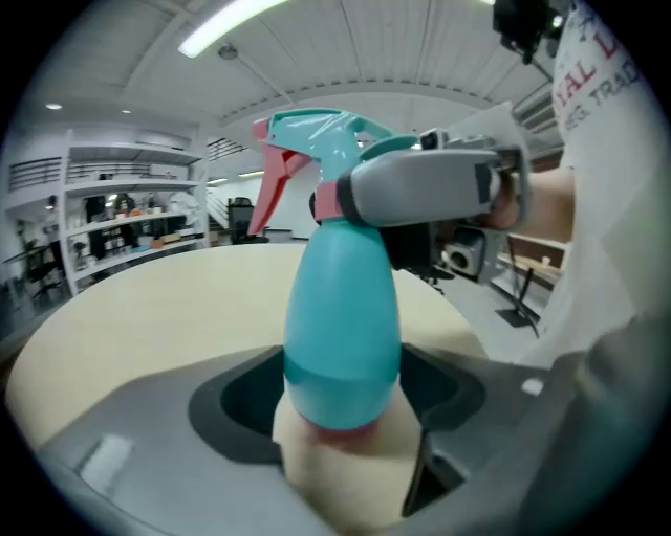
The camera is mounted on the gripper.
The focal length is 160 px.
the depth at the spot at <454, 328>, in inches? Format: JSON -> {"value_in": 8.1}
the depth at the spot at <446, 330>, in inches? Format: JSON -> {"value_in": 8.0}
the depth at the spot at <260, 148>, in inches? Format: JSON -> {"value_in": 128.6}
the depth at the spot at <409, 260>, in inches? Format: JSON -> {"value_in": 5.5}
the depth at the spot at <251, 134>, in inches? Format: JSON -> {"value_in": 107.0}
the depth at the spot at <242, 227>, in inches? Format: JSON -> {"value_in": 94.5}
